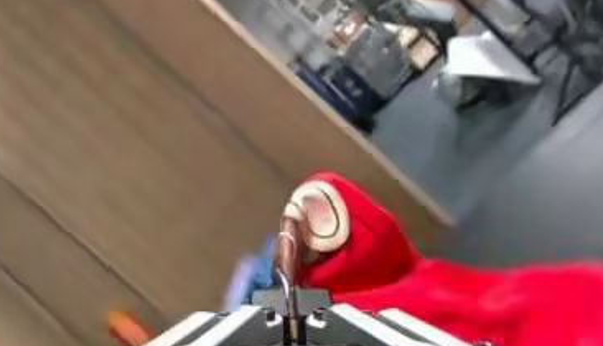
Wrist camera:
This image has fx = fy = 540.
range offset the spot at pixel (55, 70) behind the spot at pixel (579, 206) (meters) = 0.9
measured depth of the spot at pixel (9, 84) (meters) = 1.3
the spot at pixel (168, 308) z-depth (meters) = 1.4
farthest of the spot at pixel (437, 252) and the spot at pixel (249, 170) = spot at pixel (249, 170)
